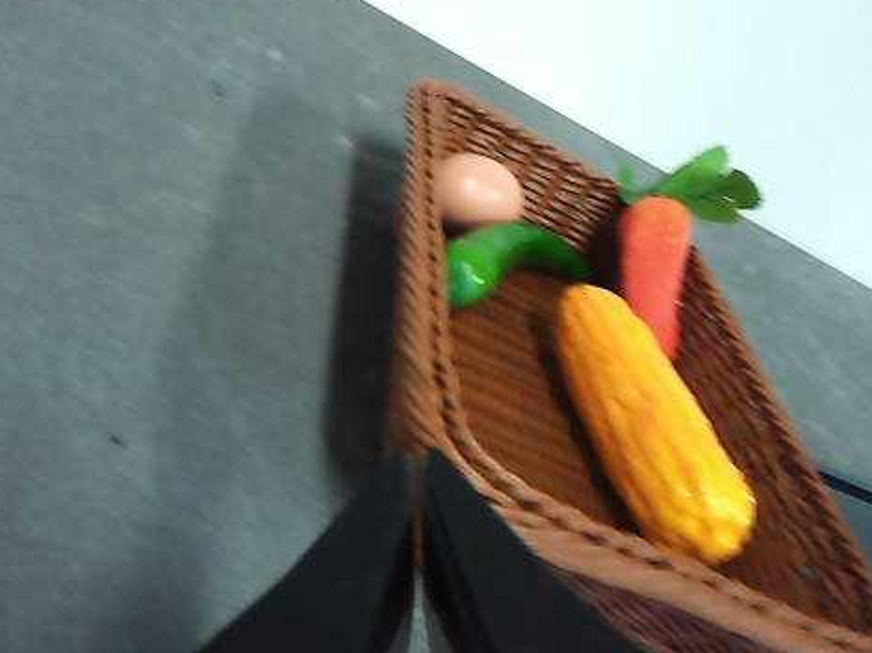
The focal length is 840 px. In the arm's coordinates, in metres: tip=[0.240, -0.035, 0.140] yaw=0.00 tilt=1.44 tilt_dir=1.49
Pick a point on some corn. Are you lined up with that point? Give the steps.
Corn: at (655, 425)
Where the gripper would land if lowered straight down: below the picture
Error right in the picture ≈ 0.145 m
Error up in the picture ≈ 0.167 m
Picture right, in the arm's axes = (cos(yaw), sin(yaw)) = (cos(0.00), sin(0.00)) = (1.000, 0.000)
Picture up, in the arm's axes = (-sin(yaw), cos(yaw)) = (0.000, 1.000)
Move = error right × picture right + error up × picture up = 0.145 × (1.000, 0.000) + 0.167 × (0.000, 1.000) = (0.145, 0.167) m
Goal = tip + move = (0.240, -0.035) + (0.145, 0.167) = (0.385, 0.132) m
Length of the move = √(0.145² + 0.167²) = 0.221 m
Lined up (within 0.02 m)? 0.221 ≥ 0.02, so no
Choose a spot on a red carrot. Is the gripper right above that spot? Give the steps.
Red carrot: at (655, 268)
Where the gripper would land if lowered straight down: below the picture
Error right in the picture ≈ 0.169 m
Error up in the picture ≈ 0.289 m
Picture right, in the arm's axes = (cos(yaw), sin(yaw)) = (cos(0.00), sin(0.00)) = (1.000, 0.000)
Picture up, in the arm's axes = (-sin(yaw), cos(yaw)) = (0.000, 1.000)
Move = error right × picture right + error up × picture up = 0.169 × (1.000, 0.000) + 0.289 × (0.000, 1.000) = (0.169, 0.289) m
Goal = tip + move = (0.240, -0.035) + (0.169, 0.289) = (0.409, 0.254) m
Length of the move = √(0.169² + 0.289²) = 0.335 m
Lined up (within 0.02 m)? 0.335 ≥ 0.02, so no
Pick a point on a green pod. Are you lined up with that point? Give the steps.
Green pod: at (501, 260)
Where the gripper would land if lowered straight down: below the picture
Error right in the picture ≈ 0.085 m
Error up in the picture ≈ 0.253 m
Picture right, in the arm's axes = (cos(yaw), sin(yaw)) = (cos(0.00), sin(0.00)) = (1.000, 0.000)
Picture up, in the arm's axes = (-sin(yaw), cos(yaw)) = (0.000, 1.000)
Move = error right × picture right + error up × picture up = 0.085 × (1.000, 0.000) + 0.253 × (0.000, 1.000) = (0.085, 0.253) m
Goal = tip + move = (0.240, -0.035) + (0.085, 0.253) = (0.325, 0.218) m
Length of the move = √(0.085² + 0.253²) = 0.267 m
Lined up (within 0.02 m)? 0.267 ≥ 0.02, so no
